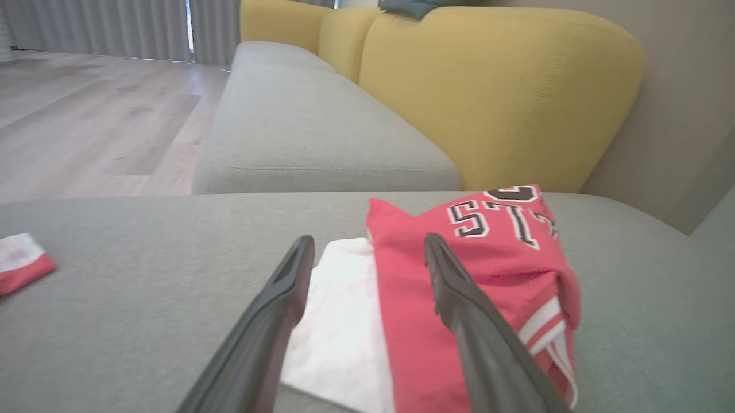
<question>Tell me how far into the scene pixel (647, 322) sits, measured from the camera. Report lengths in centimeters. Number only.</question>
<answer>25.0</answer>
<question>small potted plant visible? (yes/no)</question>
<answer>no</answer>
